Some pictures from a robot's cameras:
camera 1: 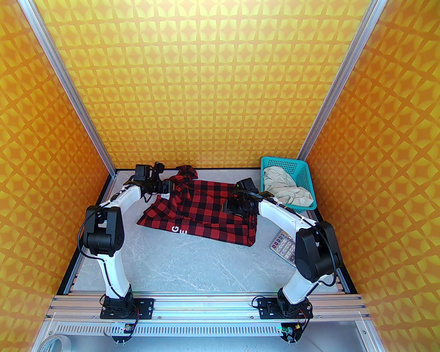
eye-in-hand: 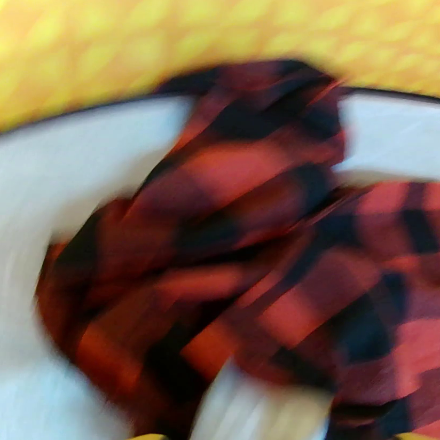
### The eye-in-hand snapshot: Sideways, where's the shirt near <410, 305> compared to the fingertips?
Right: 4.4 inches.

